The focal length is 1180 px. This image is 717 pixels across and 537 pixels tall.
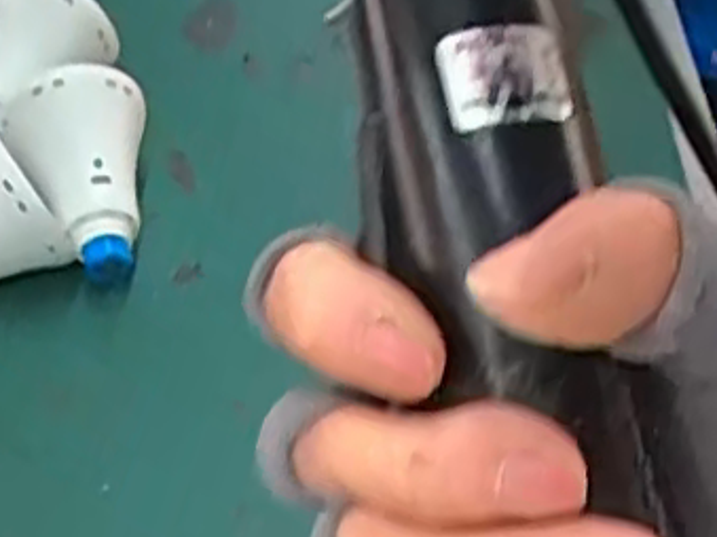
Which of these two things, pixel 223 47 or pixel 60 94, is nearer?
pixel 60 94

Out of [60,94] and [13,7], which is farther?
[13,7]

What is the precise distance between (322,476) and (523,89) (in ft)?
0.228

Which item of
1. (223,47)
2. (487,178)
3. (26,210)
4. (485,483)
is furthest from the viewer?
(223,47)

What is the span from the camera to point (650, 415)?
0.189 metres

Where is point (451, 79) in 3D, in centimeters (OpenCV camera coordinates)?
(1.5, -3.1, 19.3)

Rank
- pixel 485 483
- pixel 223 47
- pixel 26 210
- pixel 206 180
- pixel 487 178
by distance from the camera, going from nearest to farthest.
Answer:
1. pixel 485 483
2. pixel 487 178
3. pixel 26 210
4. pixel 206 180
5. pixel 223 47

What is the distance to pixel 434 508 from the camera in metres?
0.178

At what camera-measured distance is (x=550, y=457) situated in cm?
17.4

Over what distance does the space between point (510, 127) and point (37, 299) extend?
336 mm

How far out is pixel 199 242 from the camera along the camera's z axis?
50.6 centimetres

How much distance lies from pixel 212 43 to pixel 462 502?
48.0 cm

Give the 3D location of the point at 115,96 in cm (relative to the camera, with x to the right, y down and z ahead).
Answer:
(-10.4, -7.4, 50.0)

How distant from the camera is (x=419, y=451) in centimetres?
17.7

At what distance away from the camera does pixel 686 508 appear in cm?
19.6

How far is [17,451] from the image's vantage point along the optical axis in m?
0.426

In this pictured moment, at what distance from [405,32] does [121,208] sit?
0.301 meters

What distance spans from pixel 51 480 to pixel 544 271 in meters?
0.290

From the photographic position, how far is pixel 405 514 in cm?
18.0

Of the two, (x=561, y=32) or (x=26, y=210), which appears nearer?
(x=561, y=32)

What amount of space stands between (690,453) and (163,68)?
1.609 ft

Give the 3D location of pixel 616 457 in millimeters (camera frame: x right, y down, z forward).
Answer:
(39, 29, 185)

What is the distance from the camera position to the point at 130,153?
499 millimetres
